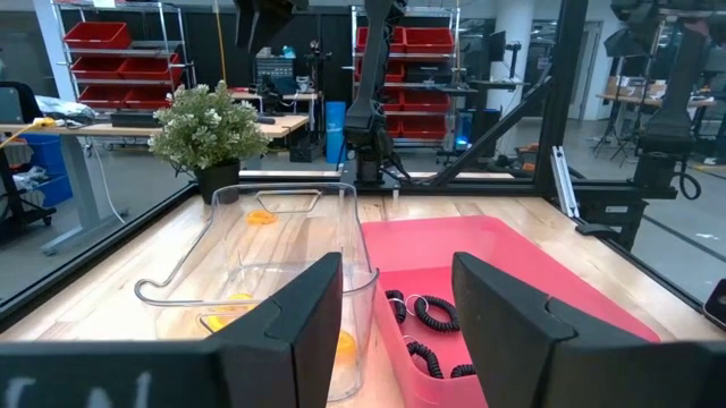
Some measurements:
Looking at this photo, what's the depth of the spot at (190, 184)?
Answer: I'd say 0.740 meters.
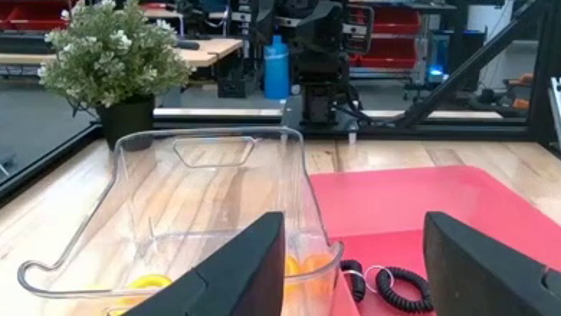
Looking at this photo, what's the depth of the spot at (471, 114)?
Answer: I'd say 0.816 meters.
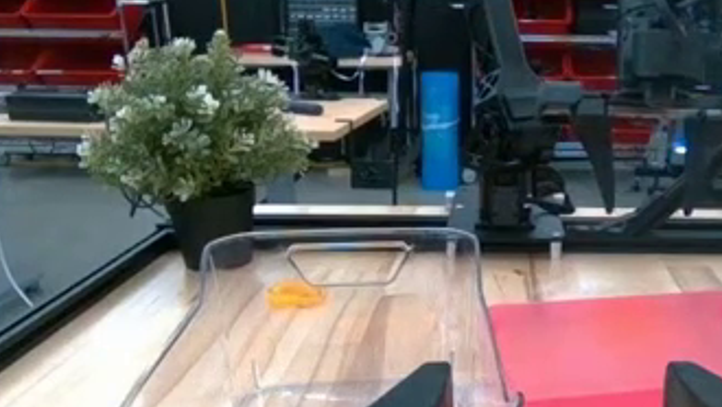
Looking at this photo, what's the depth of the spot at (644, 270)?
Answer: I'd say 0.677 meters.
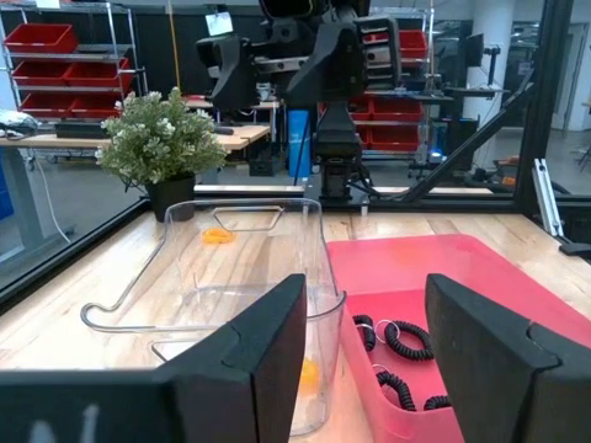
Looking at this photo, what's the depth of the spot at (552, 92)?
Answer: I'd say 0.629 meters.
